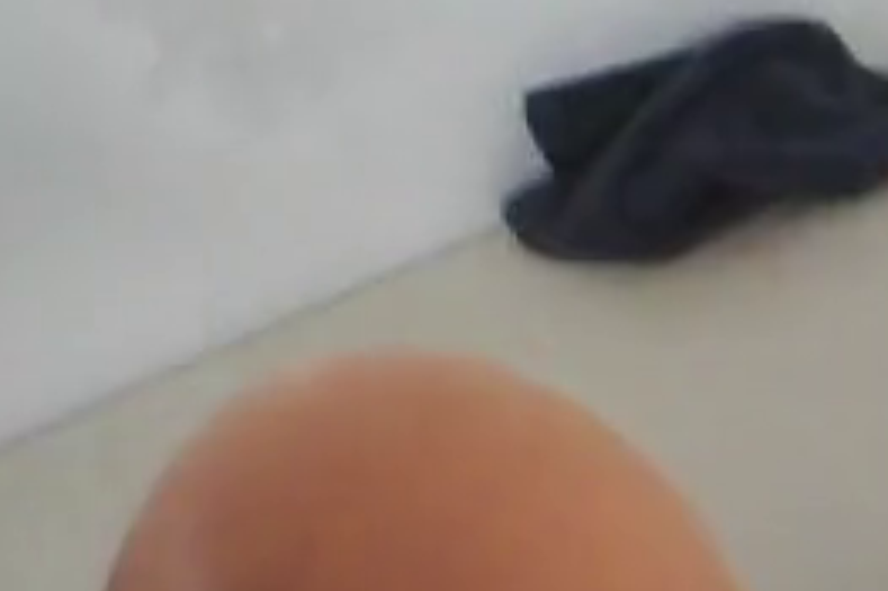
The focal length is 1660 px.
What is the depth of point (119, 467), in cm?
70.7
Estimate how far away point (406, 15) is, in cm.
70.4
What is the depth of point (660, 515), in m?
0.10
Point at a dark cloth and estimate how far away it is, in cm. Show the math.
Position in the image: (744, 123)
Endpoints: (718, 33), (775, 210)
Apparent size = √((775 − 718)² + (210 − 33)²) = 186 px
True size ≈ 8.1 cm
Distance = focal length × true size ÷ apparent size = 1660 × 8.1 ÷ 186 = 72.3 cm
